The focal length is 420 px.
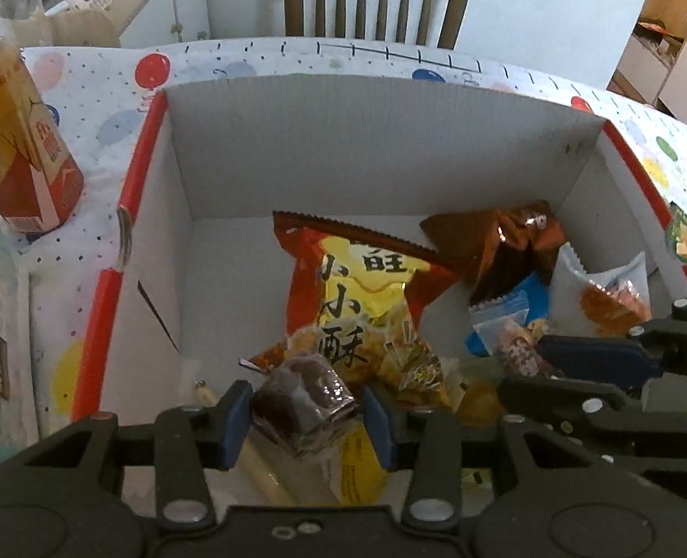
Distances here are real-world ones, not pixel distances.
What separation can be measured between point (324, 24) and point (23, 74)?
30.45 inches

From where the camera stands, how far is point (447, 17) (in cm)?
84.5

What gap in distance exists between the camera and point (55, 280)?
23.1 centimetres

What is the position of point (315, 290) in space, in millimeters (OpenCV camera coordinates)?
(-12, 5, 186)

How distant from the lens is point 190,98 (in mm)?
195

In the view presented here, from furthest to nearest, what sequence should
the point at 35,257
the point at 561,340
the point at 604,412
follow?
1. the point at 35,257
2. the point at 561,340
3. the point at 604,412

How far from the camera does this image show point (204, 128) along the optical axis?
0.211 meters

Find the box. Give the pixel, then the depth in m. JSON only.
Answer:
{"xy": [376, 147], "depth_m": 0.239}

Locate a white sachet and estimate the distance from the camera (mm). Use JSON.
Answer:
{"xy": [594, 287], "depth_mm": 161}

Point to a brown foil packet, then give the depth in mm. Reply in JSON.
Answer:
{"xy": [505, 242], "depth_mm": 226}

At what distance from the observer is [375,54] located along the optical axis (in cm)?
41.7

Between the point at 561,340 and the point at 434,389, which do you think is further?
the point at 434,389

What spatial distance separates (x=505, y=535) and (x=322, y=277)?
5.69 inches

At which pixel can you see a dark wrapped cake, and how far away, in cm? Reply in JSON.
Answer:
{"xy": [301, 405], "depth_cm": 14.1}

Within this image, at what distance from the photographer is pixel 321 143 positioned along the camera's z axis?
0.765 feet

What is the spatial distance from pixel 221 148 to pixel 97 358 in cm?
15.0

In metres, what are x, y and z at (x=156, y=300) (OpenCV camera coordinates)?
(-0.086, 0.010, 0.180)

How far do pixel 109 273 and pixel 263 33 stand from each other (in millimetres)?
1082

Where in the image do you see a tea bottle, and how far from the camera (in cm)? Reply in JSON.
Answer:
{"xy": [5, 125], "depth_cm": 18.0}

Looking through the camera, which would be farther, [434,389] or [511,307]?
[511,307]

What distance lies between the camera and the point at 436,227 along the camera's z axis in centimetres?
28.3

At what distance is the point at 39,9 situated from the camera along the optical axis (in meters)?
0.303
